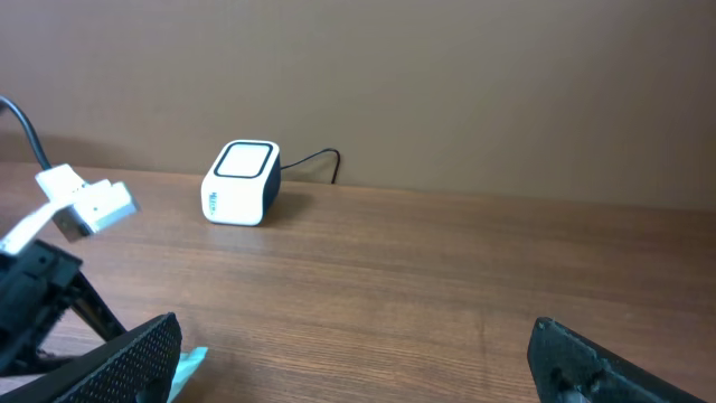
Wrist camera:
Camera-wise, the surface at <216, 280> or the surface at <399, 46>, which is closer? The surface at <216, 280>
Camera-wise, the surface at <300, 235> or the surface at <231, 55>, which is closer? The surface at <300, 235>
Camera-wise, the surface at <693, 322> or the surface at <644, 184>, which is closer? The surface at <693, 322>
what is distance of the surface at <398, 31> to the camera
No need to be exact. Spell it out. Fifty-two centimetres
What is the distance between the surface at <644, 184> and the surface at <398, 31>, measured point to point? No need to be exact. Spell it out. Forty-five centimetres
